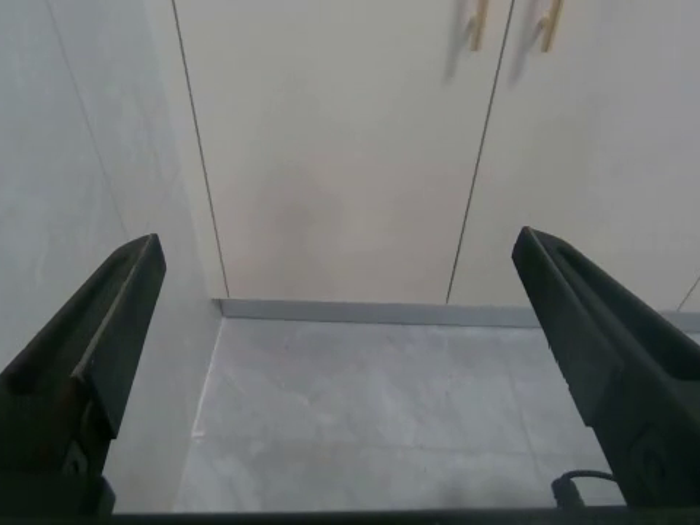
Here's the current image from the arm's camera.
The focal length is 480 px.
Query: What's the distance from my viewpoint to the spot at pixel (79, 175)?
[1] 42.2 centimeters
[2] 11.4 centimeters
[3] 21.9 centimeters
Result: [1]
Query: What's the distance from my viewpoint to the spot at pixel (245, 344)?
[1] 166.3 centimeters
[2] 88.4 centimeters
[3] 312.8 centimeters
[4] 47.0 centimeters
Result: [2]
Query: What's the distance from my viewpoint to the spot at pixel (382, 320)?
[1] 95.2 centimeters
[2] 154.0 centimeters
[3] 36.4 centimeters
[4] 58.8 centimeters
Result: [1]
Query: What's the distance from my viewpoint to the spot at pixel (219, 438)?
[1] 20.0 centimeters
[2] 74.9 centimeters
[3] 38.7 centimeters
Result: [2]
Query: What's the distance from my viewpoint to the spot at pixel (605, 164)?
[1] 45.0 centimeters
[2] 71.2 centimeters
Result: [2]
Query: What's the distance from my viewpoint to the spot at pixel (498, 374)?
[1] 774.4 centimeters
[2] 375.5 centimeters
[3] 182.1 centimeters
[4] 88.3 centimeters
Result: [4]
